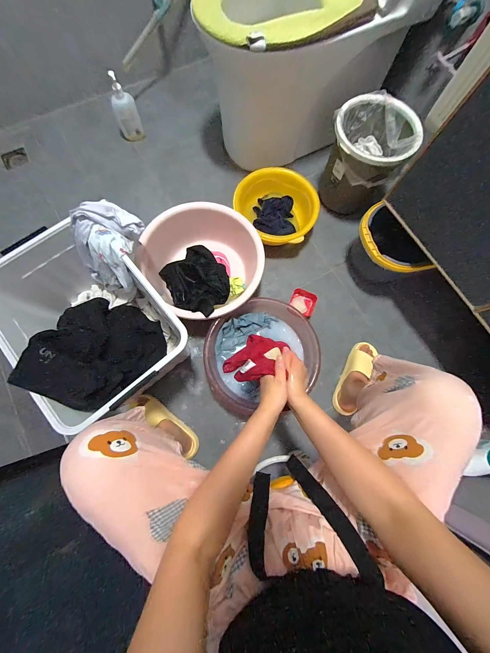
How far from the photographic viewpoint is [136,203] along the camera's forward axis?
915mm

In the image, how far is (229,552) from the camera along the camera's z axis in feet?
1.238

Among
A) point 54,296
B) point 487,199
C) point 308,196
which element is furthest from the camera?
point 308,196

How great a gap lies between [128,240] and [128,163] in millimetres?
623

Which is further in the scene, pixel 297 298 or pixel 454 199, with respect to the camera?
pixel 297 298

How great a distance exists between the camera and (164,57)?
1001 mm

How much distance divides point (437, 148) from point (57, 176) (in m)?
1.269

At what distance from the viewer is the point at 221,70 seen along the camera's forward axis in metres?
0.805

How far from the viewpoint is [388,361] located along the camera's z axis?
19.96 inches

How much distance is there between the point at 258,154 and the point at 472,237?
861 mm

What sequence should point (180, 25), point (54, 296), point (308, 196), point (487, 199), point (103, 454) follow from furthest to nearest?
point (180, 25) → point (308, 196) → point (54, 296) → point (487, 199) → point (103, 454)

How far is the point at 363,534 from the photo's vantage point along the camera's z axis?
379 mm

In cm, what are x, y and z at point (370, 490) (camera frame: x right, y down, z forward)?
(18.2, 23.7, 34.3)

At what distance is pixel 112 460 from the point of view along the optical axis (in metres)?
0.308

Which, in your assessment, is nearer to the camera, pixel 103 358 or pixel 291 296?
pixel 103 358

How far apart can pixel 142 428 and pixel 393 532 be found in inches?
15.18

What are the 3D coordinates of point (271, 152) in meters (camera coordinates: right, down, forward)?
(0.114, -0.755, 1.027)

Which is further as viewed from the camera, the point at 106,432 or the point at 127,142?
the point at 127,142

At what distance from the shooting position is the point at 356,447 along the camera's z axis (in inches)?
15.16

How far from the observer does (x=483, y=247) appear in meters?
0.546

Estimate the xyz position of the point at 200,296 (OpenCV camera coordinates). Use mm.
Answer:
(-134, -91, 709)

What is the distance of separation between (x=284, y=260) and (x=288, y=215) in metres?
0.195

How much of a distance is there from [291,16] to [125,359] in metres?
1.026
